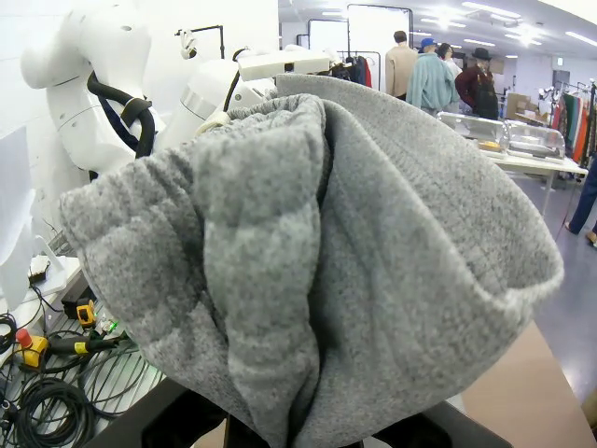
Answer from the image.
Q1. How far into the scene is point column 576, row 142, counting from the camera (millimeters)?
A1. Approximately 3204 mm.

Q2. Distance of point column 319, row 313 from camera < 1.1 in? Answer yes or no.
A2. No.

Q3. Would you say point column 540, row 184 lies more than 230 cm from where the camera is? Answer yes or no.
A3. Yes.

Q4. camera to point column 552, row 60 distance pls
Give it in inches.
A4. Approximately 162.4 in.

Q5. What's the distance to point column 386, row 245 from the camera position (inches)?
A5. Approximately 2.2 in.

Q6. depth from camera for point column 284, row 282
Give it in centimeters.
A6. Approximately 5.7 cm.

